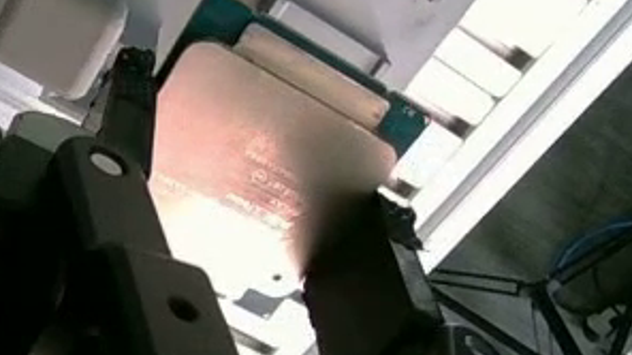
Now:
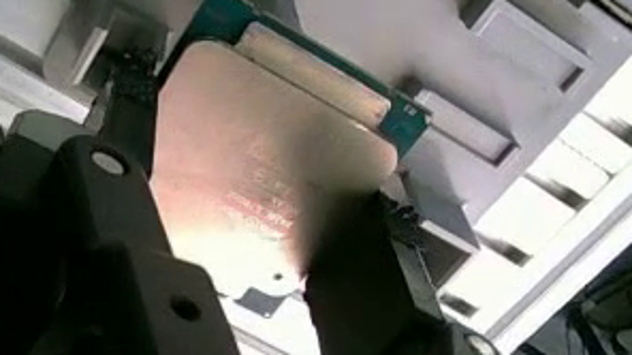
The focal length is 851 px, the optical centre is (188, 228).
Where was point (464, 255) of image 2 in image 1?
hidden
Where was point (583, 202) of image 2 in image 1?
[470, 129]
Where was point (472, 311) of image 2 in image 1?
hidden
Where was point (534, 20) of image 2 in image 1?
out of view
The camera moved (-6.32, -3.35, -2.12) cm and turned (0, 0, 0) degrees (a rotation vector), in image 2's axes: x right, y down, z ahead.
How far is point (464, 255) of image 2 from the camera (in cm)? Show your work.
Same point in image 1: hidden, so can't triangulate
Estimated depth ≈ 37.9 cm
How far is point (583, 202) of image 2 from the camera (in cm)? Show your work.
Same point in image 1: (470, 129)
Lens distortion: small
Corrected for the turn = (470, 129) rotated by (0, 0, 0) degrees = (470, 129)
Disparity in x = 470 - 583 = -113 px
Pixels from centre = 470 - 188 = 282 px
Depth = (focal length × move right - pixels from centre × move ahead) / disparity = (851 × (-6.32) - 282 × (-2.12)) / (-113) = (-5378.32 - (-597.84)) / (-113) = -4780.48 / (-113) = 42.3 cm
